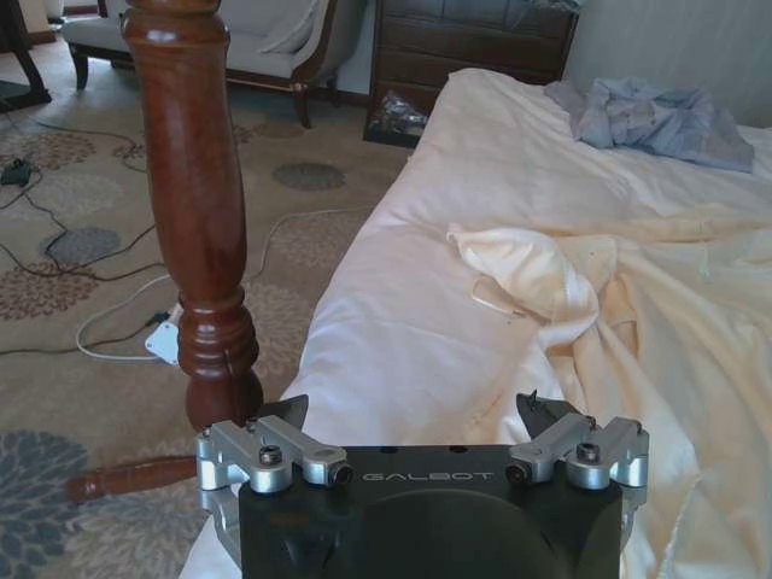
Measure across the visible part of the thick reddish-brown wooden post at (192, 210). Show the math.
Actual size ~ 9.0 cm
Endpoints: (154, 217), (242, 202)
Size in pixels = sqrt((242 - 154)**2 + (217 - 202)**2) = 89 px
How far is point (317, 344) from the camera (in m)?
0.412
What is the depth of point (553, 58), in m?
2.745
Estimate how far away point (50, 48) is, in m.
3.881
